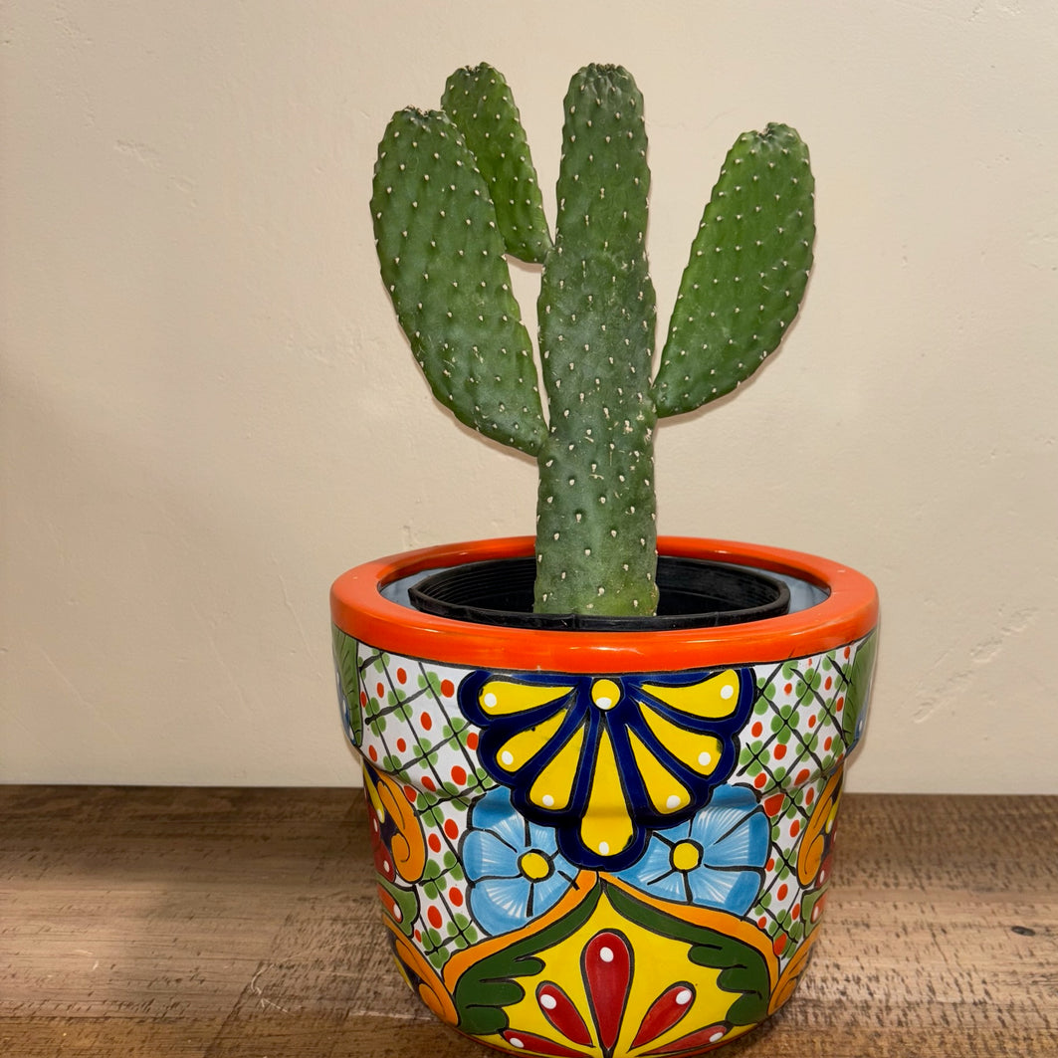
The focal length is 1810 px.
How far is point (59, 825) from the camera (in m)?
1.282
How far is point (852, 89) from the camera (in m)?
1.266
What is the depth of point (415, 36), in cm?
126.7
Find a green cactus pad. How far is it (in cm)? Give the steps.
Pixel: (597, 362)
Endpoints: (592, 610), (602, 71)
Size in the image = sqrt((602 - 592)^2 + (610 - 71)^2) = 539 px
Physical size ≈ 29.8 cm
Distance = focal length * physical size / size in the image = 1810 * 29.8 / 539 = 100.1 cm
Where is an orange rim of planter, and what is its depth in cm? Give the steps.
Pixel: (603, 646)
Endpoints: (335, 617), (876, 617)
Size in the image = 876 - 335 = 541 px
Physical size ≈ 27.6 cm
Distance = focal length * physical size / size in the image = 1810 * 27.6 / 541 = 92.3 cm
